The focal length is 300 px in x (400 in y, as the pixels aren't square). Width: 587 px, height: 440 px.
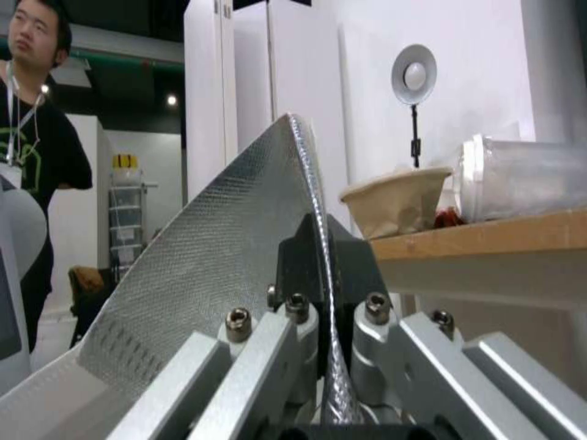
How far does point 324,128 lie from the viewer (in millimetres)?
1500

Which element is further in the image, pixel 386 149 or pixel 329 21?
pixel 329 21

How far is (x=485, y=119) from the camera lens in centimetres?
89.6

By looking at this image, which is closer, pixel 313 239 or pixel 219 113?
pixel 313 239

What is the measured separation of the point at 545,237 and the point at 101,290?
2515 mm

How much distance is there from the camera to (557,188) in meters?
0.31

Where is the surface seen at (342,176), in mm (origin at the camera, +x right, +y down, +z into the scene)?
(243, -173, 1525)

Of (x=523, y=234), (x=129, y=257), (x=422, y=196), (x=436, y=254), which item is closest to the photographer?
(x=523, y=234)

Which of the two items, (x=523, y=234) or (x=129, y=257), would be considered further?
(x=129, y=257)

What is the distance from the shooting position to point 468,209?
34.4 centimetres

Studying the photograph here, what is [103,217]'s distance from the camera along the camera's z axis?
2.89 m

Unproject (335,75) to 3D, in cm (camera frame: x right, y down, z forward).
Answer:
(21.3, -57.6, 155.2)

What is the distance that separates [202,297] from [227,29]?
122.5cm

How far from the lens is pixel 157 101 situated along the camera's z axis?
493.4 centimetres

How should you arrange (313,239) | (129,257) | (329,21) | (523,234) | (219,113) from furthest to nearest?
(129,257) > (329,21) > (219,113) > (523,234) > (313,239)

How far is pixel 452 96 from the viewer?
100.0cm

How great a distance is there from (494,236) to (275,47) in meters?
1.36

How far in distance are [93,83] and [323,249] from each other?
17.437ft

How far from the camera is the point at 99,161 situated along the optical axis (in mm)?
2817

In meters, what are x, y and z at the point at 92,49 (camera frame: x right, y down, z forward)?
(-2.254, -1.436, 3.246)

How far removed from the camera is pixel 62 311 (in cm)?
248.3

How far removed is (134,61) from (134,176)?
1.04 meters

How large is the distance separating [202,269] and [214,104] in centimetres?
114.2
